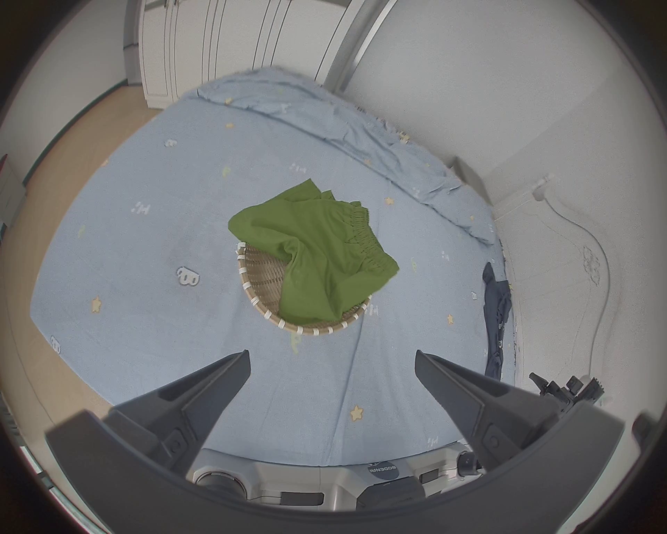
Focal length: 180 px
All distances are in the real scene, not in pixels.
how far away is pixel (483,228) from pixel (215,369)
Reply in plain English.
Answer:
Somewhere around 1.16 meters.
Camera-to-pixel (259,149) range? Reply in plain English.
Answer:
Estimated at 0.46 meters.
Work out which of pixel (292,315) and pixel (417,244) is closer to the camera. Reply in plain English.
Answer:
The nearer one is pixel (292,315).
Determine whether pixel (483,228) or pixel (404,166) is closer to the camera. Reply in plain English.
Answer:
I'd say pixel (404,166).
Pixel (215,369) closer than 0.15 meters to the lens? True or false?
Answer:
True
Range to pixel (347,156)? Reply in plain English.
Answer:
Roughly 0.60 meters.
